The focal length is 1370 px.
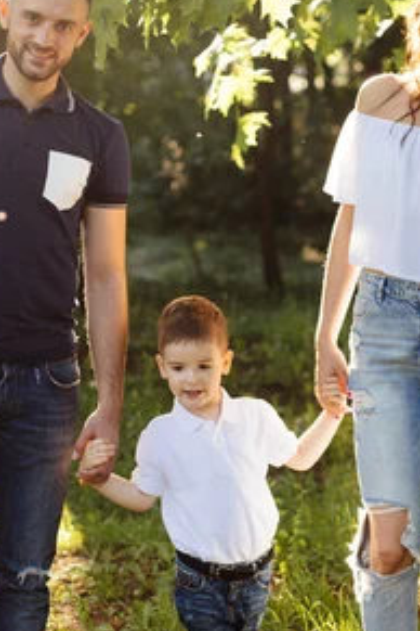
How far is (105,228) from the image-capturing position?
3.77 m

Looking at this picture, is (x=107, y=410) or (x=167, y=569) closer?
(x=107, y=410)

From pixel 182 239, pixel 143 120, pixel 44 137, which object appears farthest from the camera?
pixel 182 239

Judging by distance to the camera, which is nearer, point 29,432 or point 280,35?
point 29,432

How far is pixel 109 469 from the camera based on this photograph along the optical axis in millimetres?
3541

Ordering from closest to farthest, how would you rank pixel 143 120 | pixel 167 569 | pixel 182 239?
pixel 167 569
pixel 143 120
pixel 182 239

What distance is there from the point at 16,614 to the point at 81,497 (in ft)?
9.81

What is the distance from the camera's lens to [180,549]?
147 inches

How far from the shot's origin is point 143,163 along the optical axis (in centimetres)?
1720

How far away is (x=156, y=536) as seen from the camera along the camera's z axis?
6082 mm

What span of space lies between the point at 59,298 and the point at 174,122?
11.5 m

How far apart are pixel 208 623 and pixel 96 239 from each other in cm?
109

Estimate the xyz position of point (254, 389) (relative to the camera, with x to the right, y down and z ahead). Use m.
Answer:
(0.31, 0.51, 9.49)

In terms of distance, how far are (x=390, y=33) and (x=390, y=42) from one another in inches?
32.9

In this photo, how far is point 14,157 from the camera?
3526 millimetres

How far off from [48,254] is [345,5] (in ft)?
7.96

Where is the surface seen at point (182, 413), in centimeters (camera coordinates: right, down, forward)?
(-7, 26, 368)

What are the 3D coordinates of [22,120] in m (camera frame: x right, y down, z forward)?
(-0.48, -0.50, 3.55)

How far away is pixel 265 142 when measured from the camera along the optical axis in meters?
13.9

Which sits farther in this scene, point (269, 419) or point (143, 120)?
point (143, 120)

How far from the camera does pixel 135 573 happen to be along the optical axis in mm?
5695

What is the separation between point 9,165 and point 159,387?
5.81 m

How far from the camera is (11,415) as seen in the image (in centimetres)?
361
